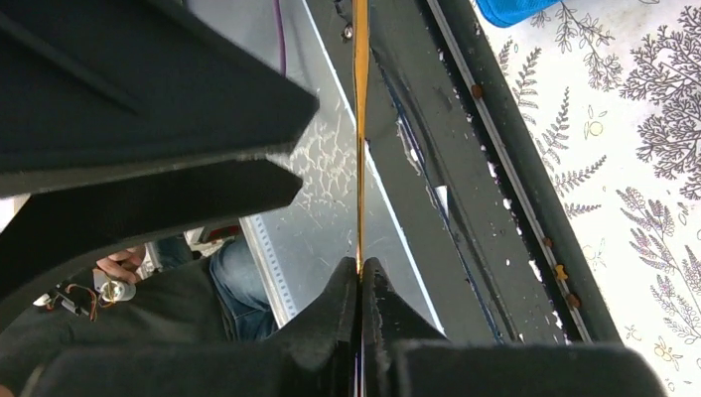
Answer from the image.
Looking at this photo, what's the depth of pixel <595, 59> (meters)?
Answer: approximately 0.220 m
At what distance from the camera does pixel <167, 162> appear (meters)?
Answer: approximately 0.090 m
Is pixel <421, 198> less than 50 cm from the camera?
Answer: yep
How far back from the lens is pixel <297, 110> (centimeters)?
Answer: approximately 9.6 cm
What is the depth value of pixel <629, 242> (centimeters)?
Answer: approximately 22.8 cm
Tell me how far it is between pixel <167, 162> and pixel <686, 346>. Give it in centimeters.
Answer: approximately 26.2 cm
